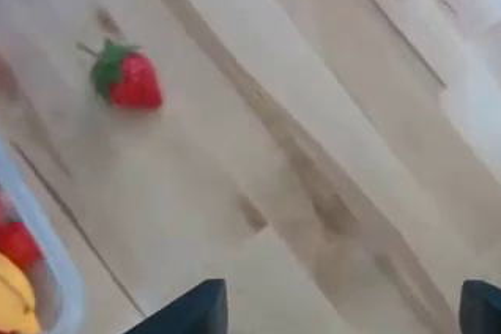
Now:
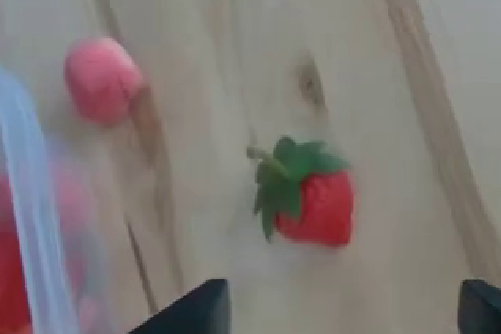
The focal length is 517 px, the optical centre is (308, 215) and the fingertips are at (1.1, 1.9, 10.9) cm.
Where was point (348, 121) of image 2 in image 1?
[137, 30]
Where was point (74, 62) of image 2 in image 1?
out of view
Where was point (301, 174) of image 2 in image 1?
[117, 58]
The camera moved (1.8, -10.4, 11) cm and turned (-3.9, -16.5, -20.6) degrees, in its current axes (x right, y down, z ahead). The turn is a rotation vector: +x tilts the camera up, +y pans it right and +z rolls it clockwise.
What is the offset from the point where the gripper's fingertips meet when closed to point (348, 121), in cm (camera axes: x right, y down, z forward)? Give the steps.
In image 1: (137, 30)
Lens distortion: small
Corrected for the turn = (137, 30) rotated by (3.9, 16.5, 20.6) degrees = (367, -26)
Shift in y = -26 − 121 = -147 px
Pixels from centre = -26 − 215 = -241 px
Depth = (focal length × move down − pixels from centre × move ahead) / shift = (517 × (-10.4) − (-241) × 11) / (-147) = (-5376.8 − (-2651)) / (-147) = -2725.8 / (-147) = 18.5 cm
Right of the camera = (x − centre x) × depth / focal length = (348 − 308) × 18.5 / 517 = 1.4 cm
Down from the camera = (y − centre y) × depth / focal length = (121 − 215) × 18.5 / 517 = -3.4 cm
Offset = (right, down, depth) − fingertips = (1.4, -3.4, 18.5) − (1.1, 1.9, 10.9) = (0.3, -5.3, 7.6) cm
Between the fingers? no
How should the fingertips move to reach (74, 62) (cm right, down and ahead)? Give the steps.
In image 1: out of view, so can't triangulate
Depth ≈ 18.2 cm
Right of the camera = (x − centre x) × depth / focal length = (74 − 308) × 18.2 / 517 = -8.2 cm
Down from the camera = (y − centre y) × depth / focal length = (62 − 215) × 18.2 / 517 = -5.4 cm
Offset = (right, down, depth) − fingertips = (-8.2, -5.4, 18.2) − (1.1, 1.9, 10.9) = (-9.3, -7.3, 7.3) cm
Between the fingers? no
